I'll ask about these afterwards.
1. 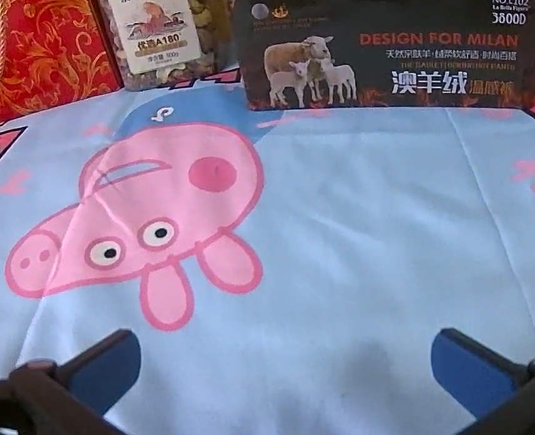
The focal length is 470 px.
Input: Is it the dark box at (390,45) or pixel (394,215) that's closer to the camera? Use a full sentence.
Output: The nearer to the camera, of the dark box at (390,45) and pixel (394,215), is pixel (394,215).
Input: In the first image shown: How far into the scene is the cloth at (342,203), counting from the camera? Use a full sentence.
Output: Looking through the camera, the cloth at (342,203) is about 9.5 inches away.
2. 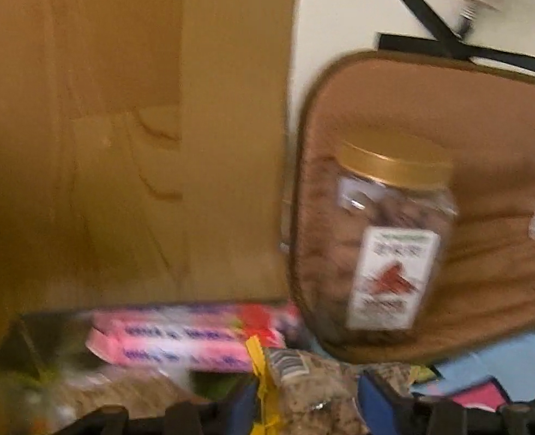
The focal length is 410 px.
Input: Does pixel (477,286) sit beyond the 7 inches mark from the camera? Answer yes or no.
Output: Yes
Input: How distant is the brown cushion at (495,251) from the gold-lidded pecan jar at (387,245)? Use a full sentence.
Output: A straight line from the gold-lidded pecan jar at (387,245) to the brown cushion at (495,251) would be 10.2 inches long.
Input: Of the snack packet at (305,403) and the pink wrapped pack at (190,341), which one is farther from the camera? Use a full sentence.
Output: Depth comparison of the pink wrapped pack at (190,341) and the snack packet at (305,403): the farther is the pink wrapped pack.
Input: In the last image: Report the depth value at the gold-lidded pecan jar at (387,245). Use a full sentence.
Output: The gold-lidded pecan jar at (387,245) is at a depth of 11.4 inches.
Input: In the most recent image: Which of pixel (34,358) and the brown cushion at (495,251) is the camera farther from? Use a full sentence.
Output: Of pixel (34,358) and the brown cushion at (495,251), the one sitting further away is the brown cushion at (495,251).
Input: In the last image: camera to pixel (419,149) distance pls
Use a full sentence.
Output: Pixel (419,149) is at a depth of 11.7 inches.
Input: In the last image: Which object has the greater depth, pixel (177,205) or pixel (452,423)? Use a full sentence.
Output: When pixel (177,205) and pixel (452,423) are compared by camera distance, the farther is pixel (177,205).
